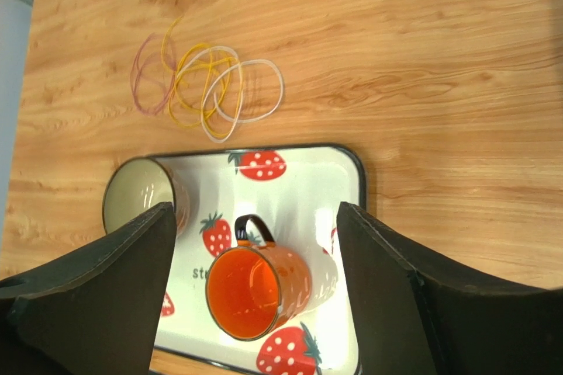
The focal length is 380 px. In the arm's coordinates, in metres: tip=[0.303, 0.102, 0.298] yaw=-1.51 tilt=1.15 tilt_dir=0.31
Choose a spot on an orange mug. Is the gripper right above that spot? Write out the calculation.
Orange mug: pixel (247, 284)
Where the gripper would land: (389, 230)
Gap right in the image: about -0.159 m
Gap up in the image: about -0.059 m
Image right, in the arm's axes = (cos(yaw), sin(yaw)) = (cos(-1.51), sin(-1.51)) = (0.061, -0.998)
Image up, in the arm's axes = (-sin(yaw), cos(yaw)) = (0.998, 0.061)
Move = gap right * image right + gap up * image up = -0.159 * (0.061, -0.998) + (-0.059) * (0.998, 0.061) = (-0.069, 0.155) m
Goal = tip + move = (0.303, 0.102) + (-0.069, 0.155) = (0.234, 0.257) m
Distance to move = sqrt((-0.069)^2 + 0.155^2) = 0.170 m
Lined up (within 0.02 m)? 0.170 >= 0.02, so no
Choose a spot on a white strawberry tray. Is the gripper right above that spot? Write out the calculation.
White strawberry tray: pixel (286, 184)
Where the gripper would land: (389, 230)
Gap right in the image: about -0.116 m
Gap up in the image: about 0.057 m
Image right, in the arm's axes = (cos(yaw), sin(yaw)) = (cos(-1.51), sin(-1.51)) = (0.061, -0.998)
Image up, in the arm's axes = (-sin(yaw), cos(yaw)) = (0.998, 0.061)
Move = gap right * image right + gap up * image up = -0.116 * (0.061, -0.998) + 0.057 * (0.998, 0.061) = (0.050, 0.119) m
Goal = tip + move = (0.303, 0.102) + (0.050, 0.119) = (0.353, 0.221) m
Distance to move = sqrt(0.050^2 + 0.119^2) = 0.129 m
Lined up (within 0.02 m)? 0.129 >= 0.02, so no
